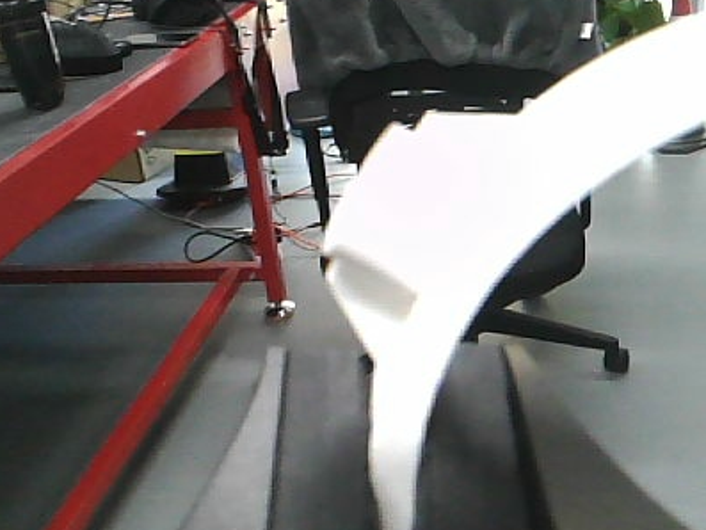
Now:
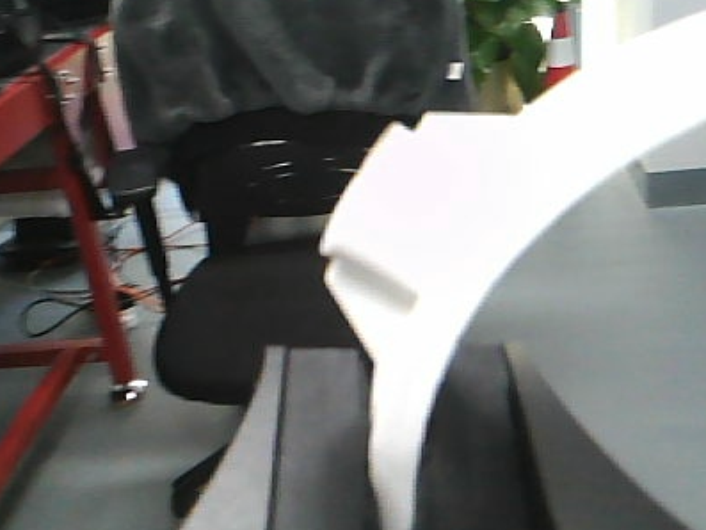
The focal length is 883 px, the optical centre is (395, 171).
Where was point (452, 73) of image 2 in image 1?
[584, 33]
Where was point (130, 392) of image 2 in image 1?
[282, 310]
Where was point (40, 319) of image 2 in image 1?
[200, 248]
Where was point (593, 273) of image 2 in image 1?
[703, 233]
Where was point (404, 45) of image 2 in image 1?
[541, 6]
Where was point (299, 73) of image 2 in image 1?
[446, 29]
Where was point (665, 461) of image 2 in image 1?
out of view
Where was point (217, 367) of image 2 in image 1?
hidden
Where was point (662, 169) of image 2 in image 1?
out of view
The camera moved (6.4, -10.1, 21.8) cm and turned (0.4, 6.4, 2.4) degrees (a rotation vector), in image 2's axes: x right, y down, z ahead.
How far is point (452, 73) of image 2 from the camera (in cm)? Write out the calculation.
Same point in image 1: (584, 33)
Lens distortion: small
Corrected for the turn = (584, 33) rotated by (-0.4, -6.4, -2.4) degrees = (477, 36)
Parallax in y = 36 − 73 = -37 px
Pixels from centre = 36 − 171 = -135 px
Depth = (focal length × move down − pixels from centre × move ahead) ÷ parallax = (883 × (-10.1) − (-135) × 21.8) ÷ (-37) = (-8918.3 − (-2943)) ÷ (-37) = -5975.3 ÷ (-37) = 161.5 cm
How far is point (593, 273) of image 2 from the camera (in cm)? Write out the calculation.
Same point in image 1: (703, 233)
Lens distortion: small
Corrected for the turn = (703, 233) rotated by (-0.4, -6.4, -2.4) degrees = (599, 227)
Parallax in y = 227 − 273 = -46 px
Pixels from centre = 227 − 171 = 56 px
Depth = (focal length × move down − pixels from centre × move ahead) ÷ parallax = (883 × (-10.1) − 56 × 21.8) ÷ (-46) = (-8918.3 − 1220.8) ÷ (-46) = -10139.1 ÷ (-46) = 220.4 cm
